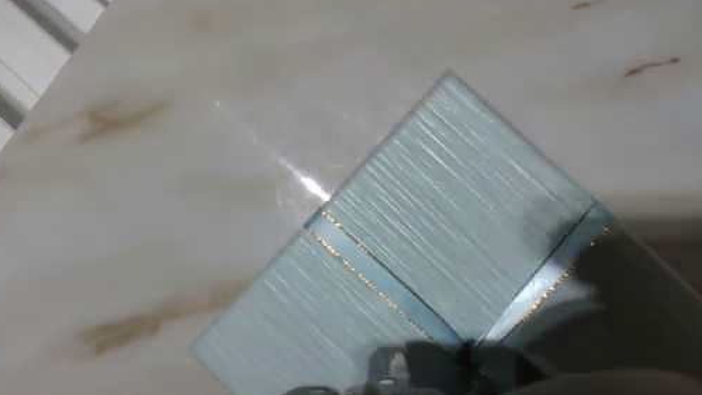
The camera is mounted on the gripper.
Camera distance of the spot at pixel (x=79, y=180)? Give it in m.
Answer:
0.322 m
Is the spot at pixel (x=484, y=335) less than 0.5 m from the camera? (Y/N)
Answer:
Y
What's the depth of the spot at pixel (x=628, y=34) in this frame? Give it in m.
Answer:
0.294 m
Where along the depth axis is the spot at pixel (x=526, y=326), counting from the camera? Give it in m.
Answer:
0.288 m
